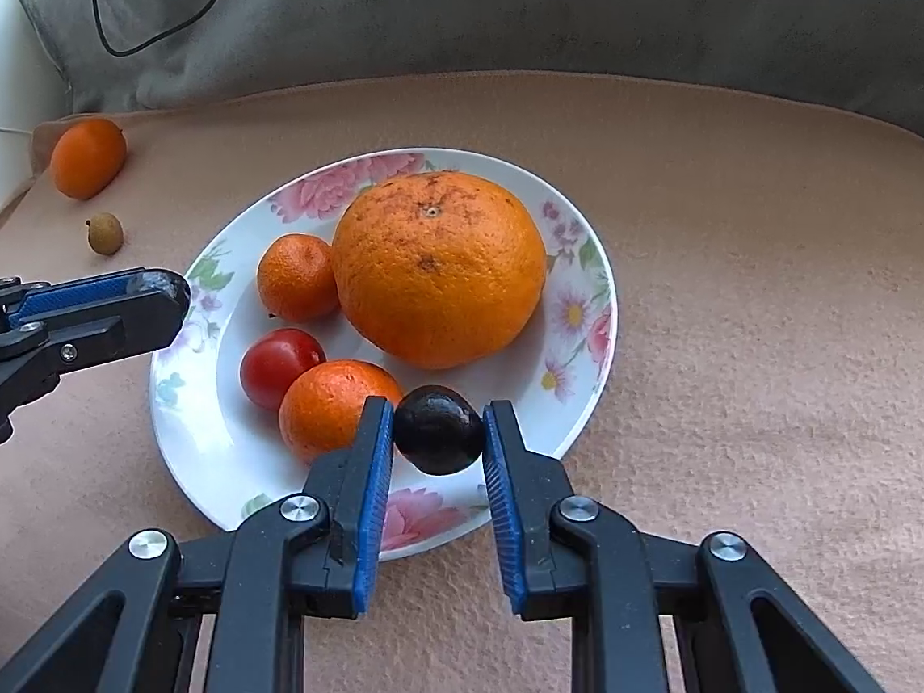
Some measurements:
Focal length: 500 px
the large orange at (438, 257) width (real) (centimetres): 7
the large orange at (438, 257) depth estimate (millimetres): 145
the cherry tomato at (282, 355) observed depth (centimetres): 17
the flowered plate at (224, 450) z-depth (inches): 6
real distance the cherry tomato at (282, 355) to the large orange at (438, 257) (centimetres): 7
